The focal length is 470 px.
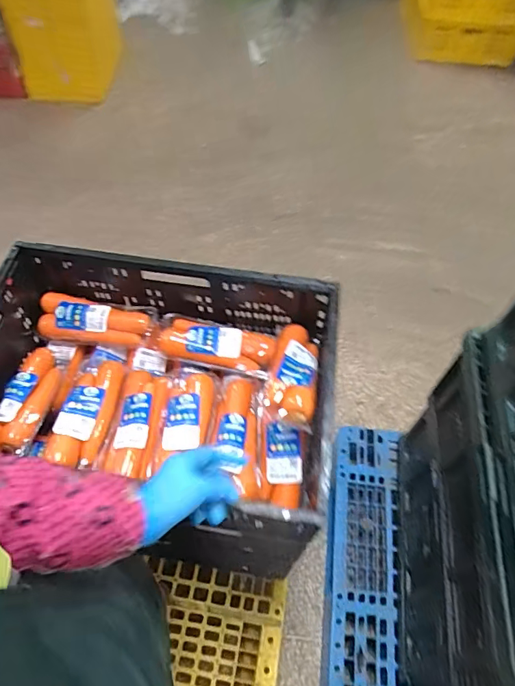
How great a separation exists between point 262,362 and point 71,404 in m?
0.35

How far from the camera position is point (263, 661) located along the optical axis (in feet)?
3.65

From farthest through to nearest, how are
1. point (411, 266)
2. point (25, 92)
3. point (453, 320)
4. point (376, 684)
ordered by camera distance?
point (25, 92) > point (411, 266) > point (453, 320) > point (376, 684)

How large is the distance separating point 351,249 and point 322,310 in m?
1.17

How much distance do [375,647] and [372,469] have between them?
42.9 centimetres

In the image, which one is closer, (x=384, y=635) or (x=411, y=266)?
(x=384, y=635)

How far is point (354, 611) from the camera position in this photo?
3.867 ft

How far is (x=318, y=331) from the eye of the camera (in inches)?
35.99

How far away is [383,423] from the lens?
5.199ft

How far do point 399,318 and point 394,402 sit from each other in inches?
14.70

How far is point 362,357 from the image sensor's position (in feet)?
5.40

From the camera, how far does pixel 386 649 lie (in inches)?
44.31

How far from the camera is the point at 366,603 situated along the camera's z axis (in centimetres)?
118.2

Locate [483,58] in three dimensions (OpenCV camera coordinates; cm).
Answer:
(110.7, -139.2, 231.0)

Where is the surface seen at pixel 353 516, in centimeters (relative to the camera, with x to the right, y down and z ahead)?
(26.7, 48.6, 132.1)

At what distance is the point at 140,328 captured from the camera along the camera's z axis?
2.964ft

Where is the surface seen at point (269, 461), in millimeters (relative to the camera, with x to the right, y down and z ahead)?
(20, 201, 804)

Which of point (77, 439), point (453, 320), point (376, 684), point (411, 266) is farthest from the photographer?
point (411, 266)

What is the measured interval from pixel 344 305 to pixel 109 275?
3.958 feet

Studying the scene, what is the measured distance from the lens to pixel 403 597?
1182mm

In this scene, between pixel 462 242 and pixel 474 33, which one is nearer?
pixel 462 242

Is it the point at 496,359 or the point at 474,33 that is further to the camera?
the point at 474,33

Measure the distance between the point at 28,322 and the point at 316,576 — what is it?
1035mm
